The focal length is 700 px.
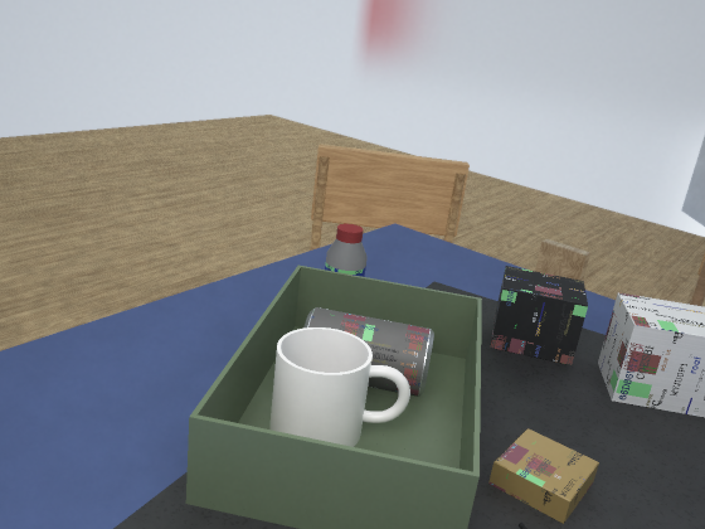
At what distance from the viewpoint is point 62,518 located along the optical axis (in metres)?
0.482

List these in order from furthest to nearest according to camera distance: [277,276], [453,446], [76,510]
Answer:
[277,276] → [453,446] → [76,510]

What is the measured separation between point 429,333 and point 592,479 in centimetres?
18.8

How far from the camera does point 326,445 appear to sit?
1.535ft

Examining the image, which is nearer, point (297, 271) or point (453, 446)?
point (453, 446)

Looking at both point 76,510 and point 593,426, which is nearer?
point 76,510

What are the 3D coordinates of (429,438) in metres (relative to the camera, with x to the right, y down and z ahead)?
(0.068, 0.154, 0.611)

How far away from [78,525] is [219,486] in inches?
3.78

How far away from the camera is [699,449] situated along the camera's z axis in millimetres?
650

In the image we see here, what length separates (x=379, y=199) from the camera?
1957 mm

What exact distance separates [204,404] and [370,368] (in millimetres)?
146

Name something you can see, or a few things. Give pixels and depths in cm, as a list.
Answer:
- mug (327, 394): 54.8 cm
- box (544, 475): 54.9 cm

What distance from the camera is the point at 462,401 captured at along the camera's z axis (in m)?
0.675

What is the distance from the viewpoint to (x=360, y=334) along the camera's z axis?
25.56 inches

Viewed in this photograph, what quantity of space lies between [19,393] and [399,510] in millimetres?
352

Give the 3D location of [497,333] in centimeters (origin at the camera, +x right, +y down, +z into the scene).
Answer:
(16.4, 7.8, 78.3)

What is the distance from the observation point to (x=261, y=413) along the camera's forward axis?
0.616m

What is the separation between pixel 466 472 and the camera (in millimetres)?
458
